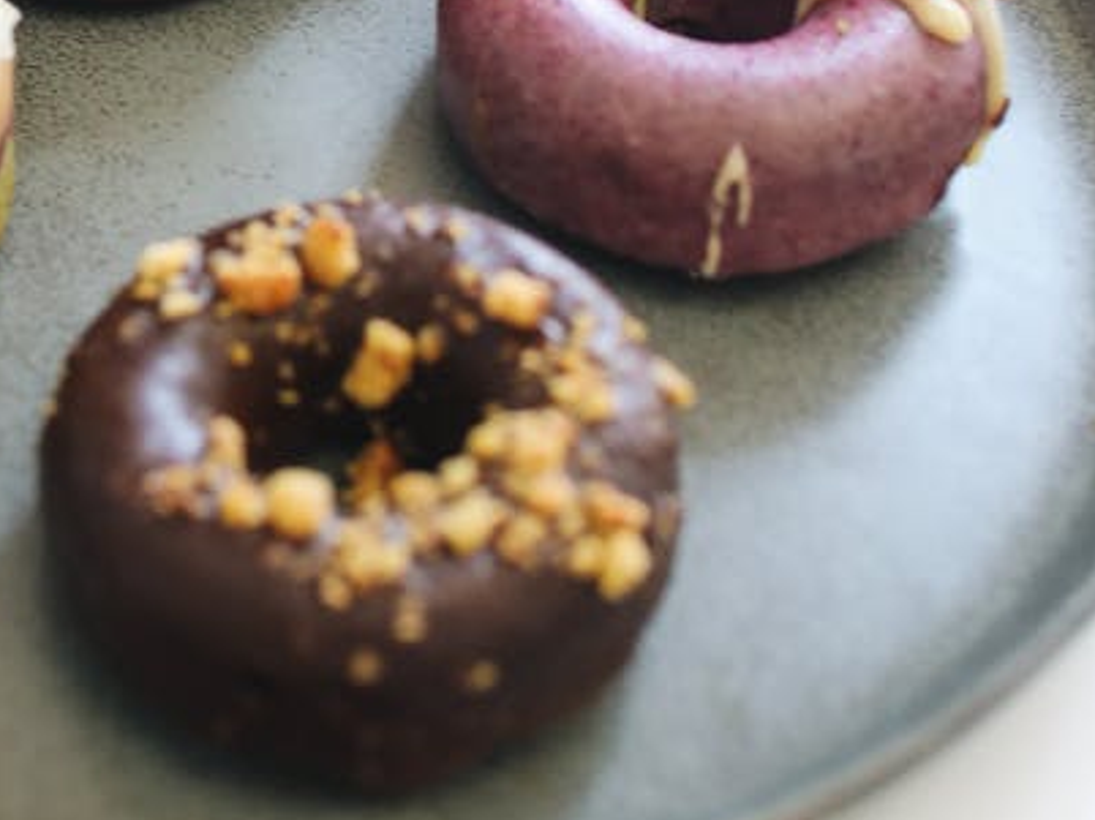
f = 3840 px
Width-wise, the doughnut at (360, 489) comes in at 7.9 centimetres.
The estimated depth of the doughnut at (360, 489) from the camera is 53.9 centimetres.
